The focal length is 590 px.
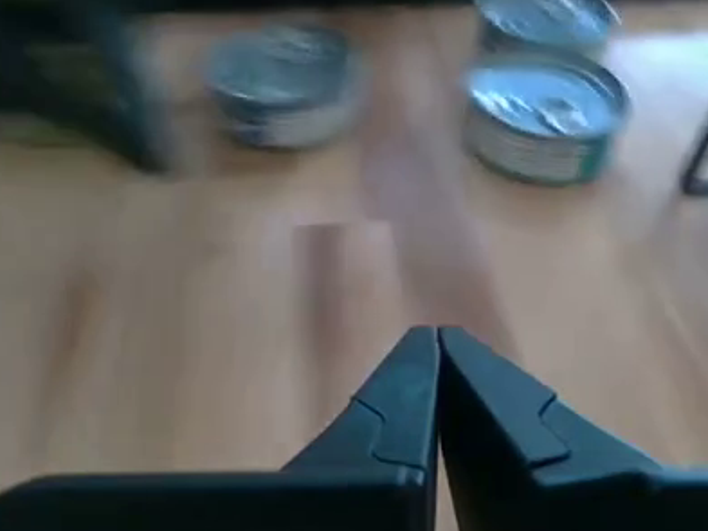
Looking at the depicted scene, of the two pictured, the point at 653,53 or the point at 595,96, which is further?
the point at 653,53

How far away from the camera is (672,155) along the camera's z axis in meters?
0.324

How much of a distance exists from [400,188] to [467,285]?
2.78 inches

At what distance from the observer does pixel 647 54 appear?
394 millimetres

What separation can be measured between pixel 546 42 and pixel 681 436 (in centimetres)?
23.4

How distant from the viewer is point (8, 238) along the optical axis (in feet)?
0.931

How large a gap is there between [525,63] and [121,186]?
230mm

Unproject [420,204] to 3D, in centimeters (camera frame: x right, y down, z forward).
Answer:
(3.5, -3.1, 29.8)

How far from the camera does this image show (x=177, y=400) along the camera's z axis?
229mm

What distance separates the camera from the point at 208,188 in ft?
1.005

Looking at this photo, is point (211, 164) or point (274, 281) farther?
point (211, 164)

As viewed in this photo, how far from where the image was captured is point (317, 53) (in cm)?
33.4

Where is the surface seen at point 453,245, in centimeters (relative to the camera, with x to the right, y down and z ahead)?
(4.8, -1.0, 27.9)

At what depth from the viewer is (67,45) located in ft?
0.557

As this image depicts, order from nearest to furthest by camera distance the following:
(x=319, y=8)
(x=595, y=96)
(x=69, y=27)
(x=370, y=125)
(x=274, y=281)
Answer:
1. (x=69, y=27)
2. (x=274, y=281)
3. (x=595, y=96)
4. (x=370, y=125)
5. (x=319, y=8)

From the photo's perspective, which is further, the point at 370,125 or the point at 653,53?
the point at 653,53

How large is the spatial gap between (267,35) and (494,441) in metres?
0.326

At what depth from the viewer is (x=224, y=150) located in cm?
32.6

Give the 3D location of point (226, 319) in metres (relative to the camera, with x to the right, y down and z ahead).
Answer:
(-0.054, 0.023, 0.253)

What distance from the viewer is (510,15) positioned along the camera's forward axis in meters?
0.360

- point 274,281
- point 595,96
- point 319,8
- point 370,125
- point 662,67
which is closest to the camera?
point 274,281

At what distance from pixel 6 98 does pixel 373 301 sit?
154mm

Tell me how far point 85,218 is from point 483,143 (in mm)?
204
